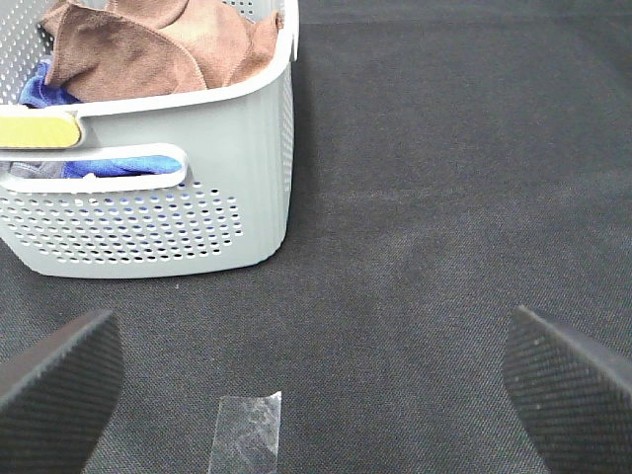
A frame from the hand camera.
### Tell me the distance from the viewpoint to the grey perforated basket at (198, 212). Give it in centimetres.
35.3 cm

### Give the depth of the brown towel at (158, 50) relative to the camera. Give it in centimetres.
45.7 cm

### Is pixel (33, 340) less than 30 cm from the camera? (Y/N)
N

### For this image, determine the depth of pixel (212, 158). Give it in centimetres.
31.3 cm

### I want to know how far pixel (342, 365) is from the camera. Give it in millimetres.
369 mm

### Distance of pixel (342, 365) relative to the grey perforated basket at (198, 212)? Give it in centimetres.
15.7 cm

